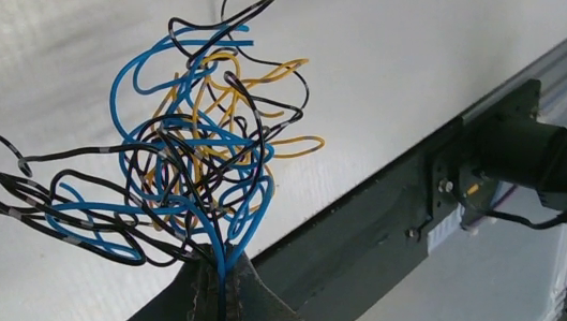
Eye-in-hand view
Is the spot at x=539, y=309 nearer to the camera than the spot at x=51, y=103, or the other way round?

The spot at x=51, y=103

the spot at x=521, y=290 further than 100 centimetres from cam

No

How far does the spot at x=539, y=309 sit from the spot at x=256, y=34 in centimetres?

82.7 centimetres

The spot at x=113, y=24 and the spot at x=521, y=290: distance in centimetres?

75.7 centimetres

